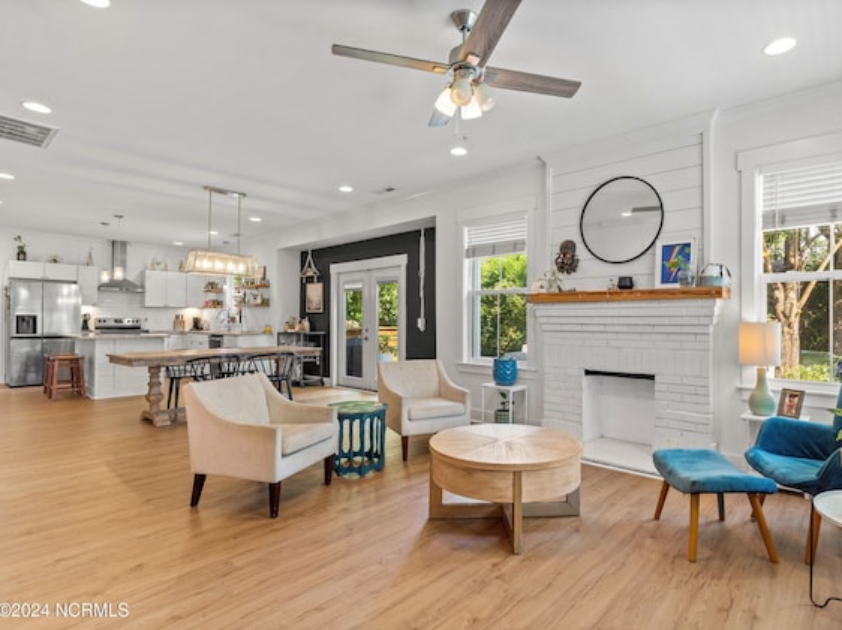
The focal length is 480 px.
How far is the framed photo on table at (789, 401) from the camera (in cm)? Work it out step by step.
Endpoints: (792, 388), (787, 417)
Real size ≈ 20.0 cm
Size in the image = √((792 - 787)² + (417 - 388)²) = 29 px
Distance = focal length · real size / size in the image = 480 · 20.0 / 29 = 331.0 cm
